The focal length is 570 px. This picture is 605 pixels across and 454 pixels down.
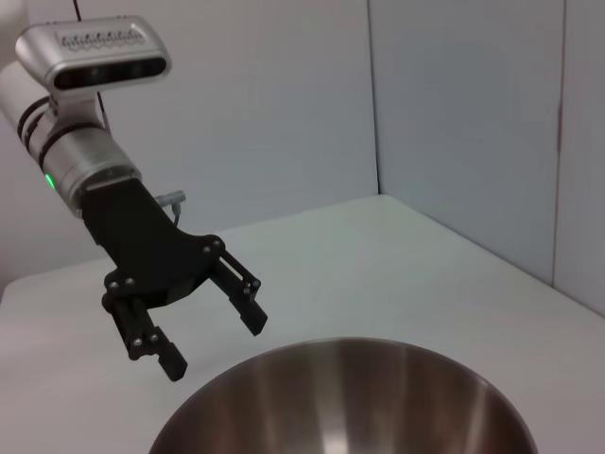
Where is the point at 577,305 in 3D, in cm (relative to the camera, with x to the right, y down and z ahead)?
(27.5, 7.9, 59.3)

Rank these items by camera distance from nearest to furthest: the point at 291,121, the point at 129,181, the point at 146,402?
1. the point at 129,181
2. the point at 146,402
3. the point at 291,121

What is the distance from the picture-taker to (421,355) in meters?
0.41

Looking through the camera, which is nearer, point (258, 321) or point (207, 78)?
point (258, 321)

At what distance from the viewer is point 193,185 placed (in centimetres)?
86.8

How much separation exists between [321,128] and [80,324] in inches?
18.26

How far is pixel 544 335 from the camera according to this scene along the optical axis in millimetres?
551

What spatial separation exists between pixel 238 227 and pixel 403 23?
15.17 inches

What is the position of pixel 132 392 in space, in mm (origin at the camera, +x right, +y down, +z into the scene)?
(-165, 154, 540)

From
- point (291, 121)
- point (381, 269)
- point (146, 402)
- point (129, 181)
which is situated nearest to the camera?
point (129, 181)

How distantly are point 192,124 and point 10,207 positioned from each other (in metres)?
0.27

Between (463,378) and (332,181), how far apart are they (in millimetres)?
601

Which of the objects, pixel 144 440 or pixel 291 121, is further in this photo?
pixel 291 121

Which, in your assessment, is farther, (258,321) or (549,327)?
(549,327)

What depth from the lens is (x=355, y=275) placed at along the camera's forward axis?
70.7 cm

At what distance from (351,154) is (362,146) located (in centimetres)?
2.4

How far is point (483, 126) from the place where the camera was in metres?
0.69

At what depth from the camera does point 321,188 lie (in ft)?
3.12

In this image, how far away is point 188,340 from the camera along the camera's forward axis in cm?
61.1

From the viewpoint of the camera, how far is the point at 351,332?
0.59 meters

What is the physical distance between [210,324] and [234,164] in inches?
12.62

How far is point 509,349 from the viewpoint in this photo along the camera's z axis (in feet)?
1.76

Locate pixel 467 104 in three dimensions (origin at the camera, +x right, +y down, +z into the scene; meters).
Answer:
(0.197, -0.154, 0.714)
